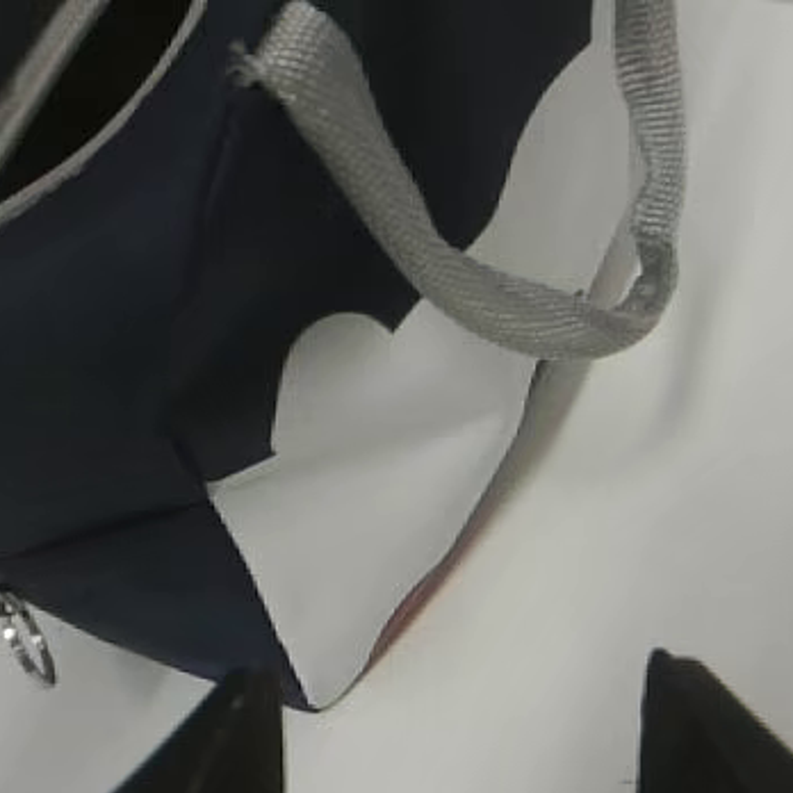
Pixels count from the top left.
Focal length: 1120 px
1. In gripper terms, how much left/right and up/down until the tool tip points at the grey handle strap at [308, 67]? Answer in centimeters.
Approximately 2.3cm left and 6.2cm up.
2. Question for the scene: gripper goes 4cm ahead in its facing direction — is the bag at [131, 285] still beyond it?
Yes
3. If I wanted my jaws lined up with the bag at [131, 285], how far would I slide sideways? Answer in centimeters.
Roughly 5.4cm left for the bag at [131, 285].
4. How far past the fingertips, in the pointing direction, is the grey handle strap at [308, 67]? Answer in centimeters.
Approximately 10.2cm.
